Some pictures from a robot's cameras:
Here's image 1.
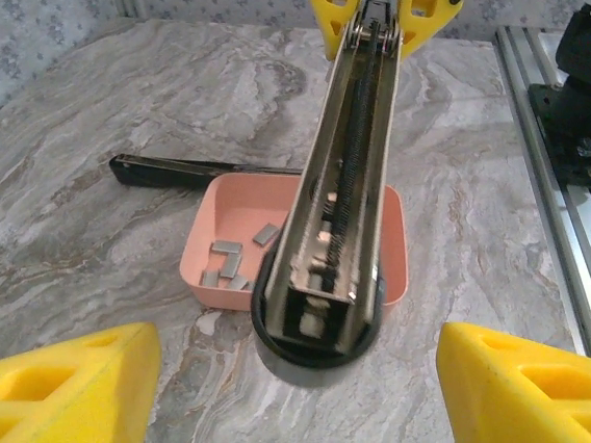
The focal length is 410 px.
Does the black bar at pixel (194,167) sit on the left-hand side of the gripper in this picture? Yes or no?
yes
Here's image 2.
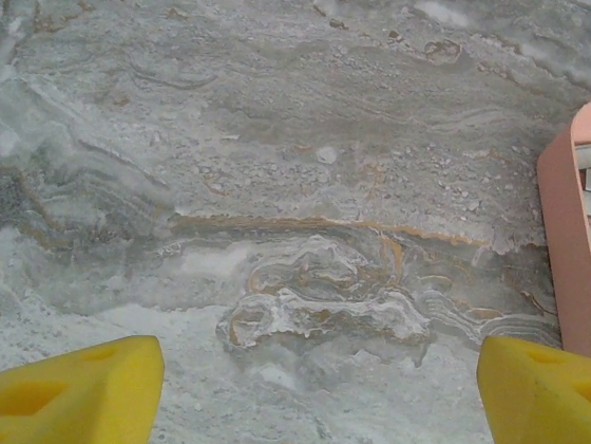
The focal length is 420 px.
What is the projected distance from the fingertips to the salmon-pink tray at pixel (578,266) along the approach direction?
85 mm
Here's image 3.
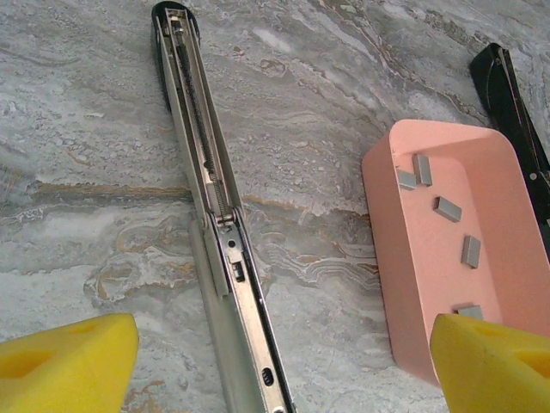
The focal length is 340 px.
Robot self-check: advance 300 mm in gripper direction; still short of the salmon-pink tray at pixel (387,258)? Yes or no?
no
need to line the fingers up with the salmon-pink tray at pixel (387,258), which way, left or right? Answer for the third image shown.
right
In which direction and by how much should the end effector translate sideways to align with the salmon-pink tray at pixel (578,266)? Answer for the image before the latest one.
115 mm right
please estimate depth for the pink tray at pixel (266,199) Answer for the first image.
418 mm
